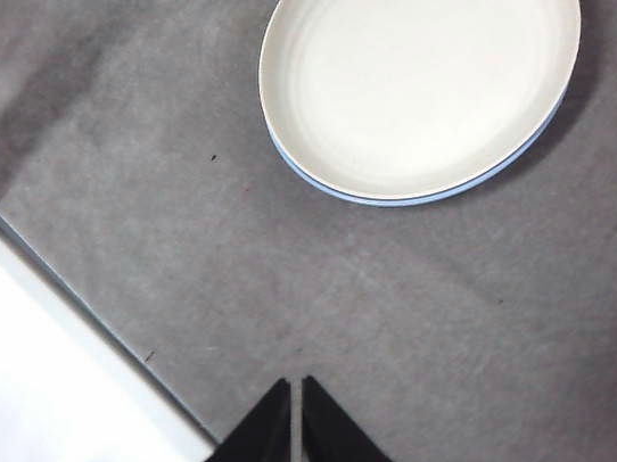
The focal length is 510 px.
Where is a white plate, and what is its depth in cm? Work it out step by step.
Location: (421, 92)
Edges: (261, 103), (560, 103)
Size in the image = 560 - 261 = 299 px
Physical size ≈ 19.0 cm
Depth = focal length * physical size / size in the image = 510 * 19.0 / 299 = 32.4 cm
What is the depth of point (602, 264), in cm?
29.4
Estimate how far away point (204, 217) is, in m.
0.389
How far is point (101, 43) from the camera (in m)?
0.469
